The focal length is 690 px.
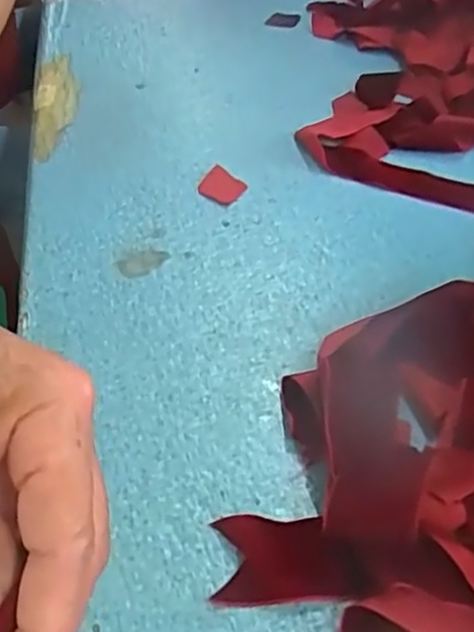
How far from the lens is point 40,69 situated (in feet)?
2.134

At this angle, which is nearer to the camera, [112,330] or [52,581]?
[52,581]

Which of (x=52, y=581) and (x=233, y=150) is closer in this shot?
(x=52, y=581)

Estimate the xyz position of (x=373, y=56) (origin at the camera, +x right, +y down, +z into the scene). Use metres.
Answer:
(0.140, -0.265, 0.694)

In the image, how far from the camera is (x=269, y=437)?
38.0 cm

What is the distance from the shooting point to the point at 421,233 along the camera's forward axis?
0.509 metres

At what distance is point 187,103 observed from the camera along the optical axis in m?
0.618

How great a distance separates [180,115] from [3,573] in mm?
482

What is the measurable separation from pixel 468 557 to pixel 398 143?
0.366m

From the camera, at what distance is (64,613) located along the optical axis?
181mm

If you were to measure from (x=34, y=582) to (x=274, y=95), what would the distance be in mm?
548

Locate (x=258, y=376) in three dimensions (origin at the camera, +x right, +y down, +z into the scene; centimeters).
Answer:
(1.2, 3.4, 40.7)

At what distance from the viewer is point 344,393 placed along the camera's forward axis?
0.371 metres

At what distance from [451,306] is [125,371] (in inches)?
7.62

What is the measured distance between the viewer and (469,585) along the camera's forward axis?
12.35 inches

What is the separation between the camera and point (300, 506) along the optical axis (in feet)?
1.161

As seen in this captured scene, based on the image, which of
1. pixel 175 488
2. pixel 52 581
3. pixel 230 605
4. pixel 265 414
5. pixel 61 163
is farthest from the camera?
pixel 61 163

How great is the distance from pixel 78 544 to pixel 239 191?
0.383 m

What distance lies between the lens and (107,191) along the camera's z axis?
1.679 feet

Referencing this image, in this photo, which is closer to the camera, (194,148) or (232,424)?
(232,424)

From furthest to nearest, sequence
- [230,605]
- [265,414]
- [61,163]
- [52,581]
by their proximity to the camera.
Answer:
[61,163] > [265,414] > [230,605] > [52,581]

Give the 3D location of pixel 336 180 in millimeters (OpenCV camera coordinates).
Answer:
(79, -108, 548)

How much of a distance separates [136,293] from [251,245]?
95mm
